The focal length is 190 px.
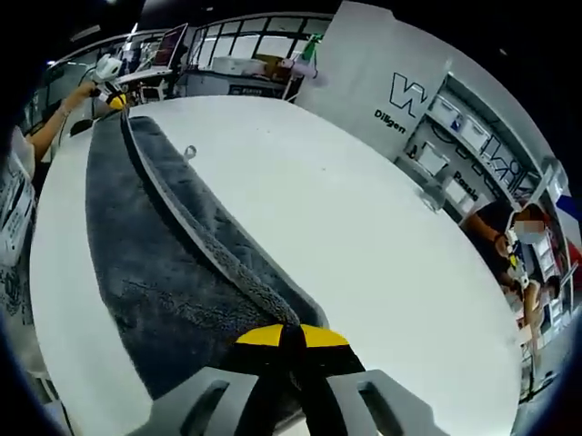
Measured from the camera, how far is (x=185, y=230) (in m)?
0.175

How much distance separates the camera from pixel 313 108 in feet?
7.210

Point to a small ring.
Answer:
(189,152)

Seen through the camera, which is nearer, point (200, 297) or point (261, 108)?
point (200, 297)

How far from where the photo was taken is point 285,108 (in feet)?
2.518

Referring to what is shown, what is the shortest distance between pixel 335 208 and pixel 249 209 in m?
0.151

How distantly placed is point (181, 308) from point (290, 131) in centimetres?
56.0

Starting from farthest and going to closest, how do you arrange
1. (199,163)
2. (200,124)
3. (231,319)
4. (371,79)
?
(371,79) > (200,124) > (199,163) > (231,319)

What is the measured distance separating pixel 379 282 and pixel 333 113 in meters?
2.525

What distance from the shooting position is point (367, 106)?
6.203 ft

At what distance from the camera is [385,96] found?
5.634ft

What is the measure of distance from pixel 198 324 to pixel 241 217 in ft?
0.471

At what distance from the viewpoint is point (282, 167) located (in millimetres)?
359

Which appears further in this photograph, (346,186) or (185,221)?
(346,186)

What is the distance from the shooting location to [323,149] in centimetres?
51.2

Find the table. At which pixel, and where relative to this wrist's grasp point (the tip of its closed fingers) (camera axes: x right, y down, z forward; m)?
[364, 226], offset (0.116, -0.067, 0.195)

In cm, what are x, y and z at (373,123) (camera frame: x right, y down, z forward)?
(101.5, -137.4, 196.6)

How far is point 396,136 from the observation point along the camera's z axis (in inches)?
73.96

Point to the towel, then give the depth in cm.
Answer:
[154, 253], 15.4 cm

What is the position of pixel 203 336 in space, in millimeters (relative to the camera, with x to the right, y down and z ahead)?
(-73, 84, 127)
